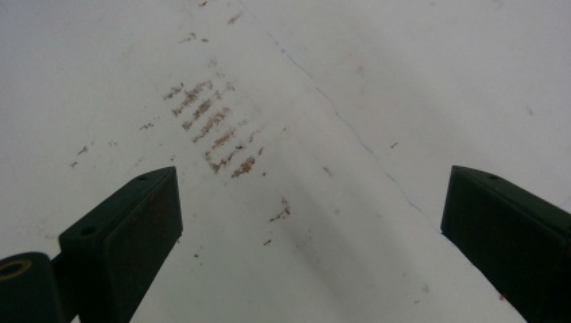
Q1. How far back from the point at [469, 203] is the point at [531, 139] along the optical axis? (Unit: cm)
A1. Approx. 7.1 cm

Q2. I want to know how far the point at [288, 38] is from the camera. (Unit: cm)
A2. Approx. 18.0 cm

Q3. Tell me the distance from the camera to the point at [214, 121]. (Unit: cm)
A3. Approx. 17.6 cm

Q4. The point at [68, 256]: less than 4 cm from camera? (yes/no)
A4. No

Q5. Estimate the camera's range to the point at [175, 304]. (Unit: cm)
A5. Approx. 16.2 cm

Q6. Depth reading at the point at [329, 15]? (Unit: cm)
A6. Approx. 17.9 cm

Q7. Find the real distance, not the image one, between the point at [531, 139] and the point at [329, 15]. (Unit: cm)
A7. Approx. 13.2 cm

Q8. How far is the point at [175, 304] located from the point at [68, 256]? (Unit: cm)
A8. Approx. 12.2 cm

